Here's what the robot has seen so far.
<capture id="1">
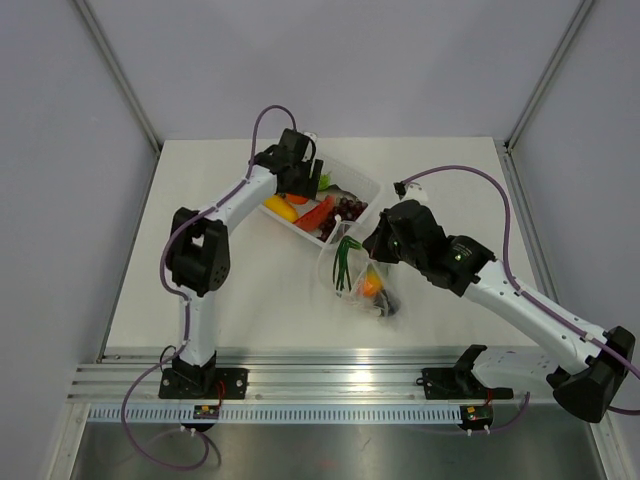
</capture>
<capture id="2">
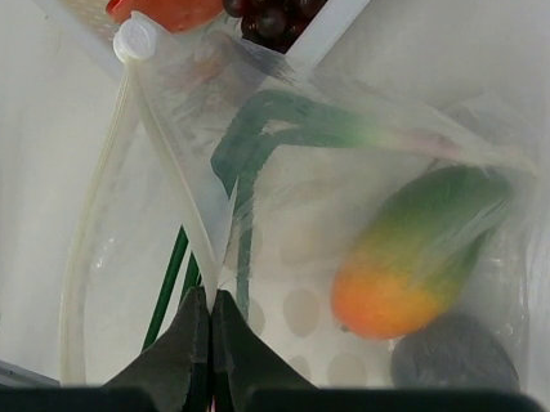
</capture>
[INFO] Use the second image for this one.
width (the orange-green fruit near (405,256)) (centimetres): 6
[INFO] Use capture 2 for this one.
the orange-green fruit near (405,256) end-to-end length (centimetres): 12
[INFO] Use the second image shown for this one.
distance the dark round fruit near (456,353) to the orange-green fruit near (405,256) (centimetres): 8
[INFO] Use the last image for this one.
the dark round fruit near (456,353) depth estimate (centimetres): 31
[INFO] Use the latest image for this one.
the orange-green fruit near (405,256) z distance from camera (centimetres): 28
